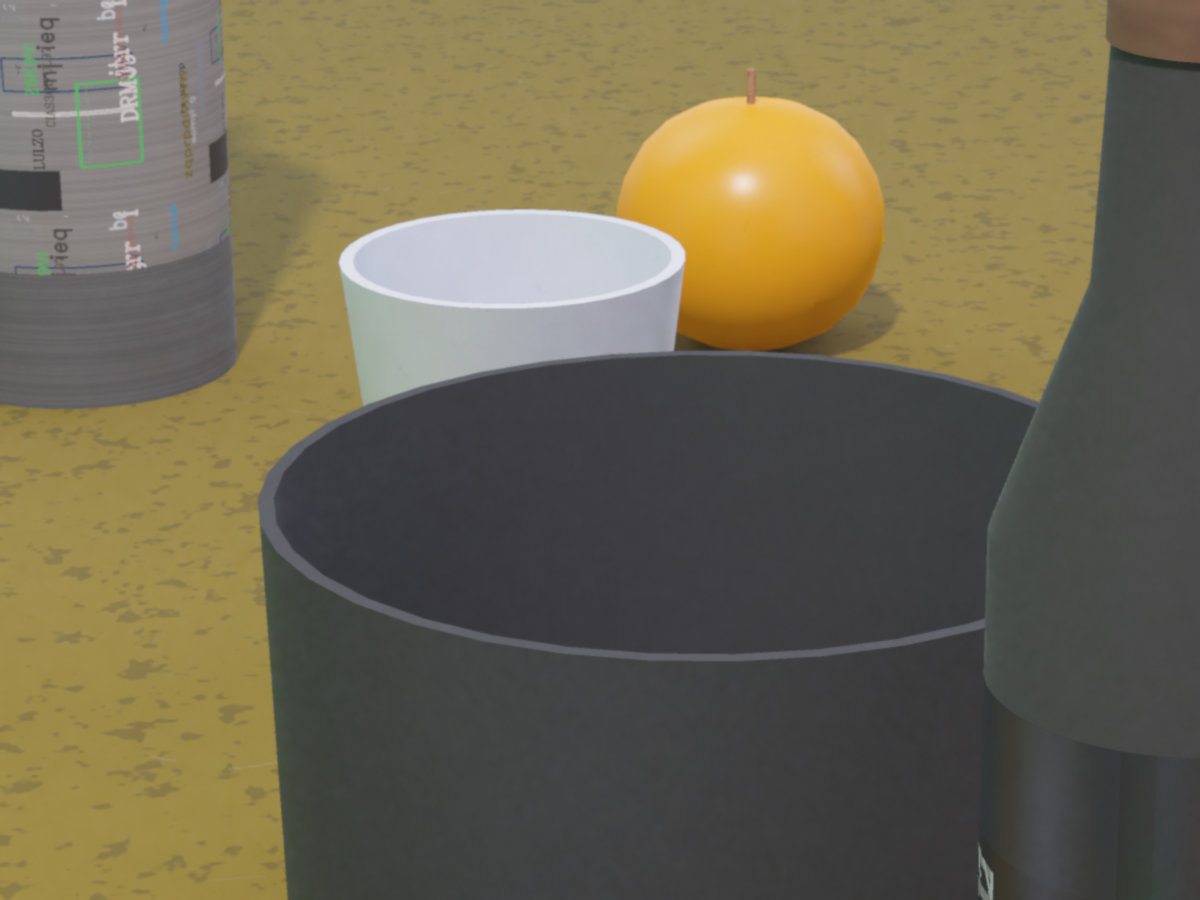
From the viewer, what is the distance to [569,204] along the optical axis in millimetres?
1231

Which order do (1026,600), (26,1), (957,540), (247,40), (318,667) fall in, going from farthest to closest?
1. (247,40)
2. (26,1)
3. (957,540)
4. (318,667)
5. (1026,600)

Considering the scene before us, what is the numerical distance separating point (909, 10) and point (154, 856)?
82.7 cm

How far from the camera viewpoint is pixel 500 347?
0.799 metres

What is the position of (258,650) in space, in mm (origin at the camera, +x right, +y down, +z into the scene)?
(-81, 48, 863)

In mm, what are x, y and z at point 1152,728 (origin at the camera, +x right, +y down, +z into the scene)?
(80, 40, 522)

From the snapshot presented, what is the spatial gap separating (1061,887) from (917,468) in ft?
0.753

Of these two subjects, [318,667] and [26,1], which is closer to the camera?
[318,667]

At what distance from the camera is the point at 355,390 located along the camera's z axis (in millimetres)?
1046

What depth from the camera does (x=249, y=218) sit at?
121.9cm

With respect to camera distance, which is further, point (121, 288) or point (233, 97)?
point (233, 97)

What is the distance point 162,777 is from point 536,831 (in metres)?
0.188

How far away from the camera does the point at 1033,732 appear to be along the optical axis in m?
0.535

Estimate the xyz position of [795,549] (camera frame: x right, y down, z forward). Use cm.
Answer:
(4.2, 2.1, 77.7)

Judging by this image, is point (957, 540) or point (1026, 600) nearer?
point (1026, 600)

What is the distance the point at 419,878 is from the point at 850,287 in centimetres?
44.0

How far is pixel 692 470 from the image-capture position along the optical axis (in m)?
0.775

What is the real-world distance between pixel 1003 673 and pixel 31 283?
21.10 inches

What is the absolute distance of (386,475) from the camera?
743mm

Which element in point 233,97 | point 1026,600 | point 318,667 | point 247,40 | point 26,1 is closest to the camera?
point 1026,600

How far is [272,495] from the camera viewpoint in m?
0.688

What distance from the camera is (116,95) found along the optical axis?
1.006 metres

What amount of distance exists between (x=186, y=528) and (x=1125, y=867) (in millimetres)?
452
